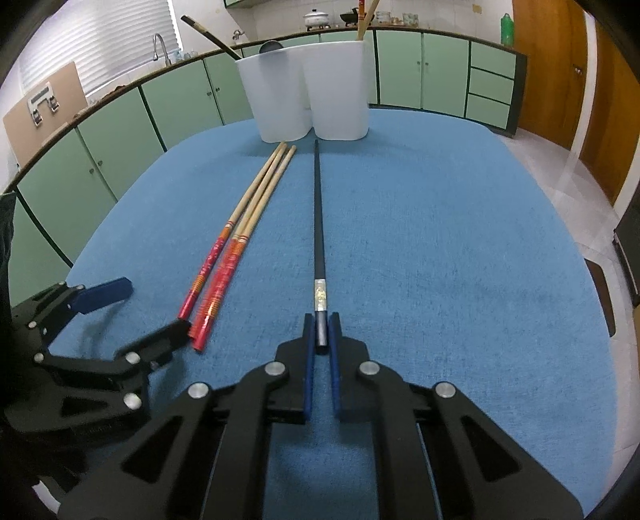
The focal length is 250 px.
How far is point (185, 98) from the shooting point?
3.573 feet

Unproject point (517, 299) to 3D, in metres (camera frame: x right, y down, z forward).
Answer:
(0.123, 0.024, 0.116)

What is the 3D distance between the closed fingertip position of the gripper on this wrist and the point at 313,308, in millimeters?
13

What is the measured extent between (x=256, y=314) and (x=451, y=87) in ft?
6.772

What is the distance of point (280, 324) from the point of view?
0.131 metres

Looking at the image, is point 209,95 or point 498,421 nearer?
point 498,421

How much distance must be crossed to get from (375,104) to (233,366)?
218.2cm

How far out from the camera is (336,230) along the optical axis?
17.0 centimetres

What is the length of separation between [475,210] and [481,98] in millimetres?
1948

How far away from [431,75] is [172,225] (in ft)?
6.611

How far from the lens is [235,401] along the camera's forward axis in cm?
6.1

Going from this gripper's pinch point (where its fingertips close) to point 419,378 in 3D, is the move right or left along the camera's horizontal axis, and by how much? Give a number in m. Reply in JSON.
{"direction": "right", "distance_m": 0.046}

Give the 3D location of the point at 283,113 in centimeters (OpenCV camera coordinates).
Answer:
(-4.4, -17.5, 25.1)

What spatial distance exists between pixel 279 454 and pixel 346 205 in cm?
17.1

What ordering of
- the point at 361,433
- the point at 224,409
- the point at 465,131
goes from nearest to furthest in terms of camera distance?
the point at 224,409, the point at 361,433, the point at 465,131

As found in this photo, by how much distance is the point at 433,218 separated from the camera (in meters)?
0.167

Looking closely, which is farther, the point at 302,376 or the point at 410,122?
the point at 410,122

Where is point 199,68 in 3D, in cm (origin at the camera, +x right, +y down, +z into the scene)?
(-78.1, -123.7, 104.9)

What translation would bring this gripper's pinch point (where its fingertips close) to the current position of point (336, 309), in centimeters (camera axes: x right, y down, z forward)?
(0.7, -1.0, 0.3)

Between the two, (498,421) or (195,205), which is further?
(195,205)

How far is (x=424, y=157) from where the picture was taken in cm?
22.3

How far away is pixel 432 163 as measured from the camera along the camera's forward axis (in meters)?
0.215

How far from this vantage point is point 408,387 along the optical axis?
0.224 feet

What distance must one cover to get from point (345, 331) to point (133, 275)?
18.8 centimetres

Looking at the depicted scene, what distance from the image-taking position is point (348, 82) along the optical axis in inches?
8.04

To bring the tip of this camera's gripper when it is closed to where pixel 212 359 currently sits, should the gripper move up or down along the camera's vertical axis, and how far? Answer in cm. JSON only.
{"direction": "down", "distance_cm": 1.9}

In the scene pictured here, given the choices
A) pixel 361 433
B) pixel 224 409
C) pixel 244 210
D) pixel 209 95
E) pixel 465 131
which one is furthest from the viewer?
pixel 209 95
